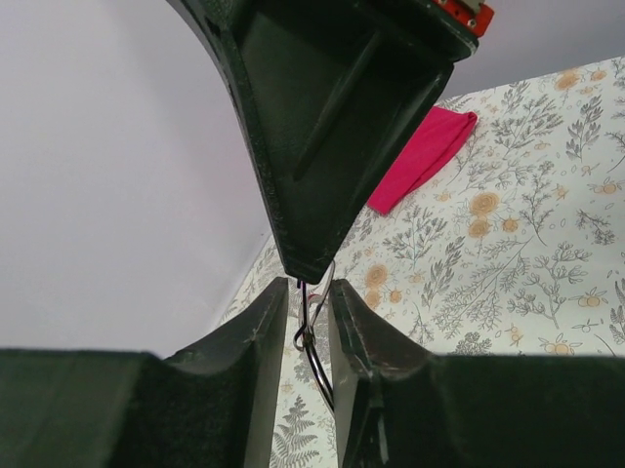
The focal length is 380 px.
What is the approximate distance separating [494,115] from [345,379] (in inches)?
24.75

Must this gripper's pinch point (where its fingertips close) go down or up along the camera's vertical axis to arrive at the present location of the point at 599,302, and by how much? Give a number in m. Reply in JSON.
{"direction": "down", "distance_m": 0.043}

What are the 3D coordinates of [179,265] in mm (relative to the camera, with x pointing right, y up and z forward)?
(-270, -53, 754)

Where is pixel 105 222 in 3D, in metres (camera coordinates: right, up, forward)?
(-0.369, 0.029, 0.666)

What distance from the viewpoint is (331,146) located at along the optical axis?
116 millimetres

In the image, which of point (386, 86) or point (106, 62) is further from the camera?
point (106, 62)

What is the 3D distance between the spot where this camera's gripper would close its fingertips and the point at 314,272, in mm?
25

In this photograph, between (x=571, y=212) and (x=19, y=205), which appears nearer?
(x=571, y=212)

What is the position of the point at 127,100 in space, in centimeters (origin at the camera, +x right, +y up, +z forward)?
(-33.7, 24.9, 67.5)

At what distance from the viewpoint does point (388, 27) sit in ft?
0.33

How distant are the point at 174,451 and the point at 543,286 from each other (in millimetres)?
450

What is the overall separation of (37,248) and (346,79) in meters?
0.68

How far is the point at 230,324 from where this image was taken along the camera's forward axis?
0.312 ft

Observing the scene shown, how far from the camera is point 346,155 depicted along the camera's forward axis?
4.65 inches

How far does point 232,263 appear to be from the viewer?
82.9 cm

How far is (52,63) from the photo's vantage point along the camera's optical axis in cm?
60.3

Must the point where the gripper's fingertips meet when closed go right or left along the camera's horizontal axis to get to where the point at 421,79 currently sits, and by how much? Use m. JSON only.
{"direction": "right", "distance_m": 0.035}

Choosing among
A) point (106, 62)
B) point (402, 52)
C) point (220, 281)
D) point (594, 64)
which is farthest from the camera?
point (220, 281)

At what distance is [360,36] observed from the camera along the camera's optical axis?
106mm

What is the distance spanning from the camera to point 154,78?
0.70 m

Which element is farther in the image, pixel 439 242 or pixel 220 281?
pixel 220 281

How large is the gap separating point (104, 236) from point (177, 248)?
133 mm

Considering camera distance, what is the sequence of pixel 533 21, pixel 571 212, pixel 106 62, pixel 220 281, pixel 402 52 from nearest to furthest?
pixel 402 52 < pixel 571 212 < pixel 533 21 < pixel 106 62 < pixel 220 281

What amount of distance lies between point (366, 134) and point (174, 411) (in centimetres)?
9.8

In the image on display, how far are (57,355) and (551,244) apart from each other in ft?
1.60

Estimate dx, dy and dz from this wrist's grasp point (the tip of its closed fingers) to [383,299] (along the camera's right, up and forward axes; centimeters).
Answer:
(10.1, -6.7, 38.9)

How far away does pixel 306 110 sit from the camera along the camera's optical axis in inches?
4.42
